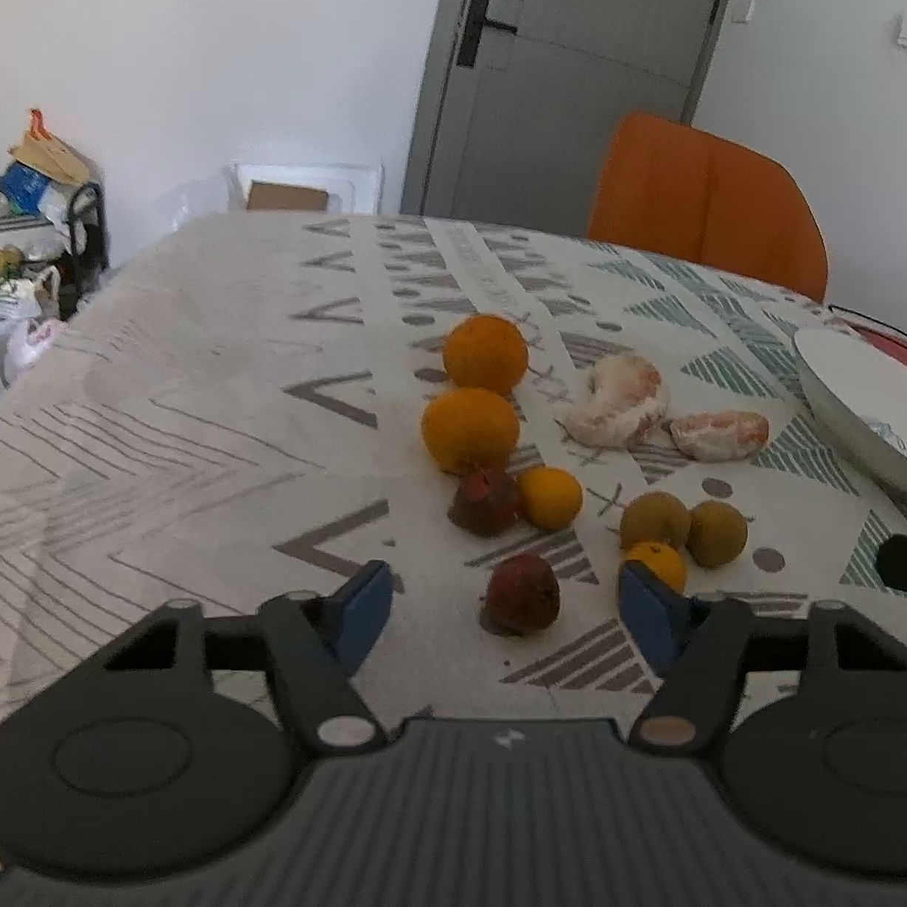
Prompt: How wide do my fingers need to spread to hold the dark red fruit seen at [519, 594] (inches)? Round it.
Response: approximately 1 in

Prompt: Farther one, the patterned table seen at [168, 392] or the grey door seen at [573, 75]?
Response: the grey door

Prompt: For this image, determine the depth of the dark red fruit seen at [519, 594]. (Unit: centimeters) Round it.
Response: approximately 17 cm

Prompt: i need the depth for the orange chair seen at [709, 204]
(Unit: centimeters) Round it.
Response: approximately 82 cm

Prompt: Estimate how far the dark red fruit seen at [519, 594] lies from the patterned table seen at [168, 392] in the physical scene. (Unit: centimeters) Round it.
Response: approximately 19 cm

